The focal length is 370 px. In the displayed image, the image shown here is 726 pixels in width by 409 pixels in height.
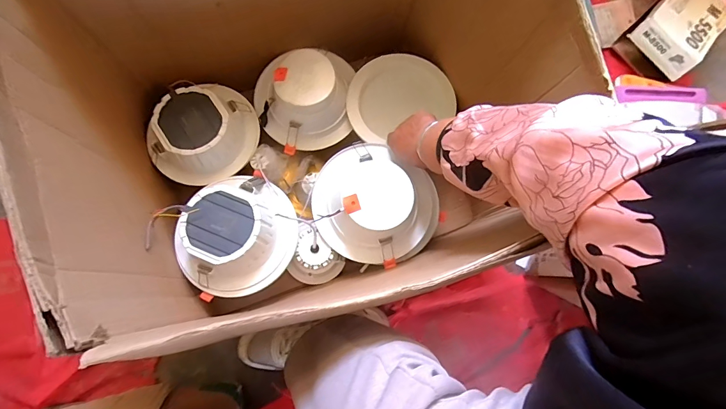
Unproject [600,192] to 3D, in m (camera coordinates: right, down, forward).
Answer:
(0.132, -0.007, 0.205)

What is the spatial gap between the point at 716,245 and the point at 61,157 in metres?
0.51

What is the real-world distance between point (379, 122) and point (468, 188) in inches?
11.95

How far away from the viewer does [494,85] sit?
0.55m

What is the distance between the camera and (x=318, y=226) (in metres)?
0.56

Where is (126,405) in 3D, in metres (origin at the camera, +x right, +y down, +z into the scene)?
(-0.234, 0.198, 0.364)

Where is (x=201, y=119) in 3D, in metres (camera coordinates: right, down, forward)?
(-0.246, -0.129, 0.564)

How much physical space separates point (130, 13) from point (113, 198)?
0.26 metres

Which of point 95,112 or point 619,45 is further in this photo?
point 619,45

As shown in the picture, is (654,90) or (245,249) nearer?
(245,249)

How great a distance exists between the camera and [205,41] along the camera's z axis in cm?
62.5

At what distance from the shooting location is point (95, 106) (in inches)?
18.64

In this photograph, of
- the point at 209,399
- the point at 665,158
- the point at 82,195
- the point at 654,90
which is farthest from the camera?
the point at 654,90

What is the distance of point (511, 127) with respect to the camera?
1.045 feet

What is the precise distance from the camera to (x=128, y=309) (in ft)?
1.19

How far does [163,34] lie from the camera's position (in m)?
0.57

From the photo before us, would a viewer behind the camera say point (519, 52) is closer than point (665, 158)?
No

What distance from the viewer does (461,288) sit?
0.66 meters

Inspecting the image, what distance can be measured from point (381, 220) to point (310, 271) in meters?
0.17

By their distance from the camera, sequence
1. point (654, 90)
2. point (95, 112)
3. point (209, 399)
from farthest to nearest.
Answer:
point (654, 90) > point (209, 399) > point (95, 112)

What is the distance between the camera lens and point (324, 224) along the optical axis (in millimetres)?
562

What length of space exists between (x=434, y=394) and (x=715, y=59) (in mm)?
1060

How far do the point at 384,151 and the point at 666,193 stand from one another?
17.12 inches
